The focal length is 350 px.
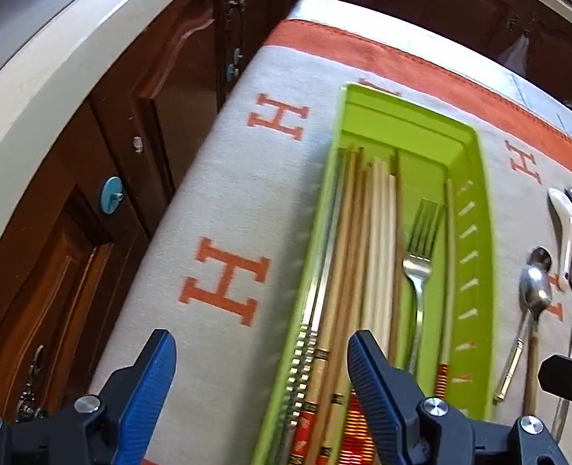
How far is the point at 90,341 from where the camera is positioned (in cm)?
30.7

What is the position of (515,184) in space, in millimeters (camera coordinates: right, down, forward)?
(229, -50, 290)

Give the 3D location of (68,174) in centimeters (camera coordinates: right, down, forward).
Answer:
(-16.4, -4.6, 22.5)

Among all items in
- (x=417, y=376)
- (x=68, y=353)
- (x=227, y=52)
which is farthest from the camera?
(x=227, y=52)

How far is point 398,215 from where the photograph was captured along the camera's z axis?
24.2 centimetres

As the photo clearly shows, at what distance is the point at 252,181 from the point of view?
245 millimetres

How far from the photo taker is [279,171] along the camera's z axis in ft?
0.83

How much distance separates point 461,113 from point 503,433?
341 mm

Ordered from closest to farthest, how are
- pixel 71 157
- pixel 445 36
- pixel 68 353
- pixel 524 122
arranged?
pixel 71 157
pixel 68 353
pixel 524 122
pixel 445 36

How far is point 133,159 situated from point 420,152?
0.918 feet

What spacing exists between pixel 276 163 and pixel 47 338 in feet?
0.77

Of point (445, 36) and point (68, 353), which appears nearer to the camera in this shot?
point (68, 353)

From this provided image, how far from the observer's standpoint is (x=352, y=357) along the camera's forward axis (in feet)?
0.37

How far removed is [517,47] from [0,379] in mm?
1266

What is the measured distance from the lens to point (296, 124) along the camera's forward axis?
27.8cm

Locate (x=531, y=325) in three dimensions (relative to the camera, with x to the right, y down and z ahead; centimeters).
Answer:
(19.8, 7.0, 22.0)

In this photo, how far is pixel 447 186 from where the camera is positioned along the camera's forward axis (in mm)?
264

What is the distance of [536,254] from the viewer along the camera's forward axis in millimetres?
242

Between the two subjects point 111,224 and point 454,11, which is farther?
point 454,11

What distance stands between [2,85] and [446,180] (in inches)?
13.06

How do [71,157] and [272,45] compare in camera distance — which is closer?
[71,157]

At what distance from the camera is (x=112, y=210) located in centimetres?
30.7

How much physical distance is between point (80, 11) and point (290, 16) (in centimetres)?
27.2
